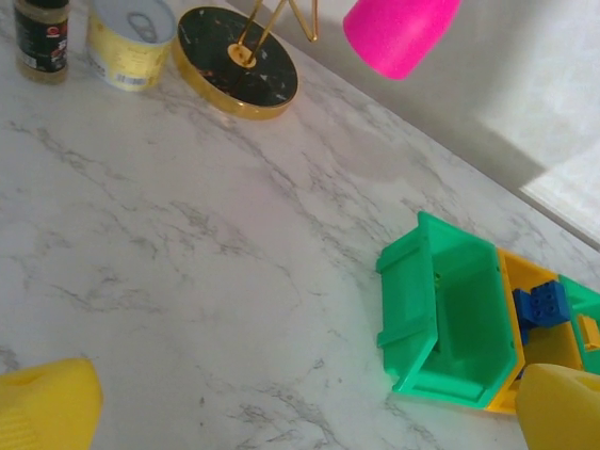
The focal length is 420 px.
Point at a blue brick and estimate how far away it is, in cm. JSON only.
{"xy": [548, 301], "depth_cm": 47.7}
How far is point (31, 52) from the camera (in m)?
0.339
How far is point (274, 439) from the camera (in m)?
0.341
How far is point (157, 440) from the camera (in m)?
0.297
